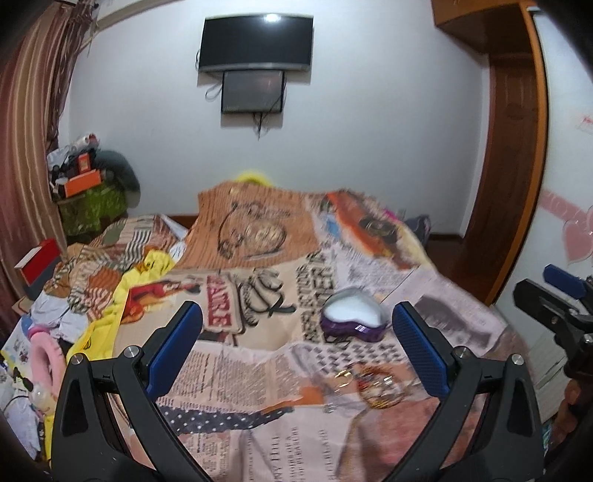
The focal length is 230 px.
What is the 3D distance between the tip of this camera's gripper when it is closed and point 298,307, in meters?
0.24

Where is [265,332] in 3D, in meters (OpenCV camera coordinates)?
(-0.047, 0.140, 0.319)

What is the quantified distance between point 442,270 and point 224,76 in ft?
6.94

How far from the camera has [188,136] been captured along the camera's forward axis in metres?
1.32

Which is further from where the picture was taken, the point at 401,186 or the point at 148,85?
the point at 401,186

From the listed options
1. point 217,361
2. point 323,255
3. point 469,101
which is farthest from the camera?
point 469,101

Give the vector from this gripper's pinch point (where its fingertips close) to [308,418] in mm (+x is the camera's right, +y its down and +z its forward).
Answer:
(12, 147, 47)

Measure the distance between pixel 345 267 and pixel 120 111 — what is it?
6.089 ft

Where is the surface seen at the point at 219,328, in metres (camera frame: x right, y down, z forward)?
(-0.116, 0.133, 0.308)

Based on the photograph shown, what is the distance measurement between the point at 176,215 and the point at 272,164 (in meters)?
0.78

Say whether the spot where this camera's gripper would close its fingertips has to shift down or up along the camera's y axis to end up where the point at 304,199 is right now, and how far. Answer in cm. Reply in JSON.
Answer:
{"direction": "up", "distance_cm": 20.2}

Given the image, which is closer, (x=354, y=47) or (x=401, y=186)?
(x=354, y=47)

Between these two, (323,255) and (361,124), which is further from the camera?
(361,124)

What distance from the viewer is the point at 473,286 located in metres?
1.35

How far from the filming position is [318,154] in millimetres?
1501

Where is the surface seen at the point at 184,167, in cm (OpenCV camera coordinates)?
(-79.5, -50.7, 141.3)

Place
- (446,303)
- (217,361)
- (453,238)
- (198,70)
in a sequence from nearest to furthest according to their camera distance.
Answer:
(217,361), (446,303), (198,70), (453,238)

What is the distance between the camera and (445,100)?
1.34 meters

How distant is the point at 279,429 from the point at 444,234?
237.3 cm

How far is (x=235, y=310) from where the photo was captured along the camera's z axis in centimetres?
35.2

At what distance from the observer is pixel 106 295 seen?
47.7 centimetres

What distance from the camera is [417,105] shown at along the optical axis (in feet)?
4.47

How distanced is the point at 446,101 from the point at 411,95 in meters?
0.39

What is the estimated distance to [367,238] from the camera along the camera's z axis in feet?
2.56

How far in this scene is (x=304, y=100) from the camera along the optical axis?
51.66 inches

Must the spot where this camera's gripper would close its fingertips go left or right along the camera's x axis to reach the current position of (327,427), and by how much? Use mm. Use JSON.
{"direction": "right", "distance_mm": 30}

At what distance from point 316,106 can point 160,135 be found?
110.5 centimetres
